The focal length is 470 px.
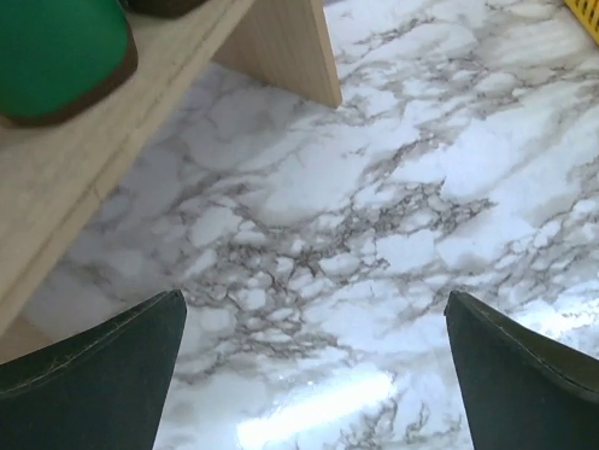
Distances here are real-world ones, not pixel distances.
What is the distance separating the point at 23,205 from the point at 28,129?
0.190 ft

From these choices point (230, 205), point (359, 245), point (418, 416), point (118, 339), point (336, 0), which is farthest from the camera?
point (336, 0)

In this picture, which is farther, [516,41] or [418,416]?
[516,41]

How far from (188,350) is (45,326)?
168mm

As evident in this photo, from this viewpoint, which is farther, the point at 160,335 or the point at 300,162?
the point at 300,162

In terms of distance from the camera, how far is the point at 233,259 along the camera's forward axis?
0.496 meters

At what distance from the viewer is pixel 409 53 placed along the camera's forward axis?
0.553 meters

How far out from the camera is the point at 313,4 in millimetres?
416

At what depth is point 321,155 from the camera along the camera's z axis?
52.3cm

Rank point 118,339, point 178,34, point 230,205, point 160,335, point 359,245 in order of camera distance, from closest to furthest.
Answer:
1. point 118,339
2. point 160,335
3. point 178,34
4. point 359,245
5. point 230,205

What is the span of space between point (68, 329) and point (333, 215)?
0.993ft

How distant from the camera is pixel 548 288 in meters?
0.413

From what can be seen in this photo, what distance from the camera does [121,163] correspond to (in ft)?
1.005

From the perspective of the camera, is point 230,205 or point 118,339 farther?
point 230,205

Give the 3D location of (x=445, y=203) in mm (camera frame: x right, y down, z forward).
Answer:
(147, -22, 468)

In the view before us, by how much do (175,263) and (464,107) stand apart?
354 mm

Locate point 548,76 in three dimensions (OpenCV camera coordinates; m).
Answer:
(0.272, -0.162, 0.500)

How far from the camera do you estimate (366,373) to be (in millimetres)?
420

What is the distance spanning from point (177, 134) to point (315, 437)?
1.231ft

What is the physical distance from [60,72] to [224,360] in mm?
283

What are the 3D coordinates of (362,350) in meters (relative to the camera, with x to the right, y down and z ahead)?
(0.058, 0.116, 0.429)

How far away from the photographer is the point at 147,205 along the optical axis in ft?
1.792

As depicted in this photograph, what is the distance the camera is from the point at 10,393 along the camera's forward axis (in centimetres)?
7.6
